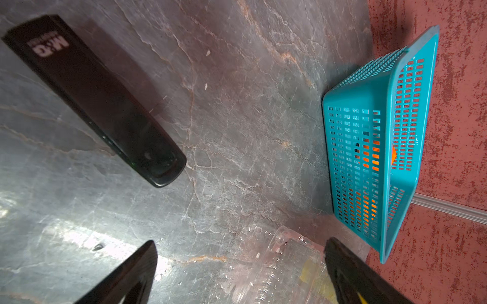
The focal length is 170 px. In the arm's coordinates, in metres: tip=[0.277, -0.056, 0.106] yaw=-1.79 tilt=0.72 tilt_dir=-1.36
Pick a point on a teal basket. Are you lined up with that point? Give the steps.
Teal basket: pixel (376, 106)
Where the gripper would land if it went straight down: (181, 189)
Offset right in the image ≈ 0.222 m
Offset up in the image ≈ 0.078 m
Image right, in the arm's axes = (cos(yaw), sin(yaw)) = (cos(-1.79), sin(-1.79)) = (-0.217, -0.976)
Image up, in the arm's axes = (-sin(yaw), cos(yaw)) = (0.976, -0.217)
Move = offset right × image right + offset up × image up = 0.222 × (-0.217, -0.976) + 0.078 × (0.976, -0.217) = (0.028, -0.234) m
New position = tip + move = (0.277, -0.056) + (0.028, -0.234) = (0.305, -0.290) m
Distance to move = √(0.028² + (-0.234)²) = 0.236 m
Lined up (within 0.02 m)? 0.236 ≥ 0.02, so no
